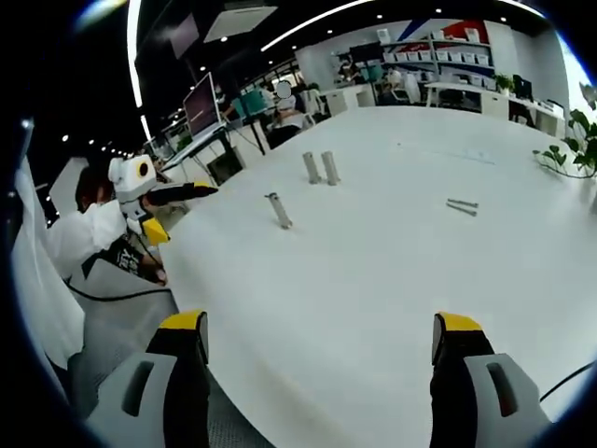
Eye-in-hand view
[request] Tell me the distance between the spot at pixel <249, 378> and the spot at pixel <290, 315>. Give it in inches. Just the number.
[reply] 3.4
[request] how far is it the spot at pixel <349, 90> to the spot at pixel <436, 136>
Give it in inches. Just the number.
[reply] 129.1
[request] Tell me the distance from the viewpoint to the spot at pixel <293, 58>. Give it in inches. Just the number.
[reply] 168.9
